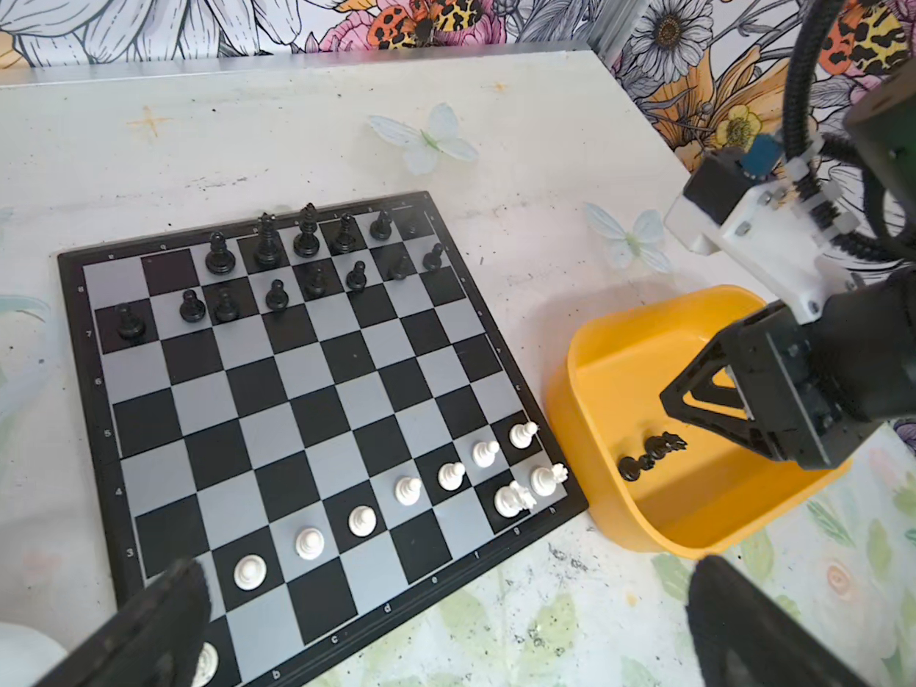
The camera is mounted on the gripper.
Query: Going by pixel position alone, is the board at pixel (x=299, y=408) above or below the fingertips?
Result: Above.
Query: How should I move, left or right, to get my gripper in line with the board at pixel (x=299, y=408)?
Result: Left.
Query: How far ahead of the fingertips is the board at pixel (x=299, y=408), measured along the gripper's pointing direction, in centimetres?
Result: 20.6 cm.
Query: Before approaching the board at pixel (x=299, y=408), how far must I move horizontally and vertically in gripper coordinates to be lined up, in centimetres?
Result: 9.8 cm left, then 11.6 cm down.
